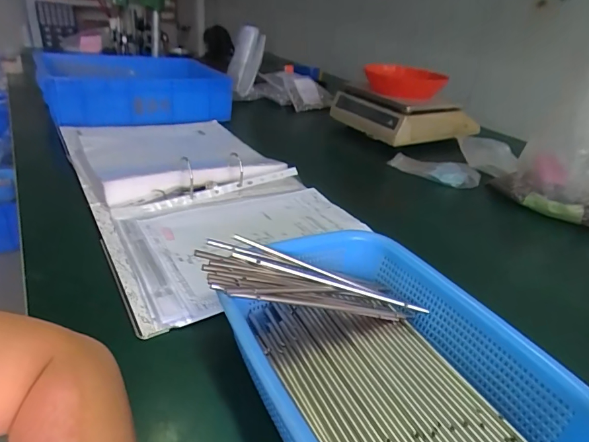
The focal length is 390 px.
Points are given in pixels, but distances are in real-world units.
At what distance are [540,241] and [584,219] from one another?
0.336 feet

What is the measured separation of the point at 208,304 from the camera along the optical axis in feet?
1.280

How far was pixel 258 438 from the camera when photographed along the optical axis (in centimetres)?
29.8

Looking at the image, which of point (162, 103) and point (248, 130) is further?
point (248, 130)

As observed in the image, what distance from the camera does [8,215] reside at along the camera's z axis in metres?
1.297

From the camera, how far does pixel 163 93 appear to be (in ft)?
2.631

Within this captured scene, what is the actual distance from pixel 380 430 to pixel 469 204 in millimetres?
603

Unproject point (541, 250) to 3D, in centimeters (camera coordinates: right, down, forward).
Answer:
(47.8, 5.7, 75.5)

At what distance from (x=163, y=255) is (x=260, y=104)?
749 millimetres

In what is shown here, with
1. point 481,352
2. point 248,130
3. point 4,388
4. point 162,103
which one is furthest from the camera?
point 248,130

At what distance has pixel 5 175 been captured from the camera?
4.306ft

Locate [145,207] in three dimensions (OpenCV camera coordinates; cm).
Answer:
(-20.2, -1.8, 52.9)

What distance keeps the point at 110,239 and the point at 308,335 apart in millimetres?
279

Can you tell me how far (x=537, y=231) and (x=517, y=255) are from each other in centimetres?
6.9

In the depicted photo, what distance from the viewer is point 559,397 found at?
28.7 cm

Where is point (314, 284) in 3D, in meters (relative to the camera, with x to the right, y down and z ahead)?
(0.020, 0.061, 0.374)

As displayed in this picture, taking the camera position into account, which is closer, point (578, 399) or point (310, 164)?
point (578, 399)

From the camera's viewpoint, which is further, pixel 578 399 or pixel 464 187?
pixel 464 187

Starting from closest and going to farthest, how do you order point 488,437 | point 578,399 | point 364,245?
point 578,399 → point 488,437 → point 364,245

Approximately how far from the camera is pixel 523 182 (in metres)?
0.726

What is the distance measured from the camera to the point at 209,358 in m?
0.352

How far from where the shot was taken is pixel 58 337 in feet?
0.875

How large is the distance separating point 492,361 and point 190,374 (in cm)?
26.2
